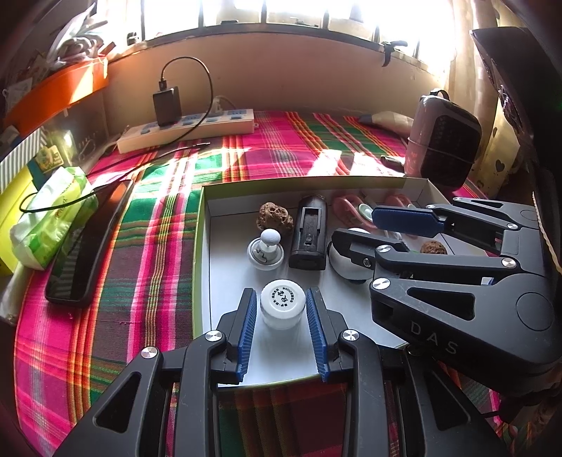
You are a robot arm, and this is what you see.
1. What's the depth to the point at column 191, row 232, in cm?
17.7 cm.
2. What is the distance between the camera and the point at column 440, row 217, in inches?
4.3 in.
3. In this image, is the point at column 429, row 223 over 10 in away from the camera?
No.
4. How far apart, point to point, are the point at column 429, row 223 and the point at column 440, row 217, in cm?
0.9 cm.
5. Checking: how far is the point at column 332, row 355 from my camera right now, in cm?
7.1 cm.
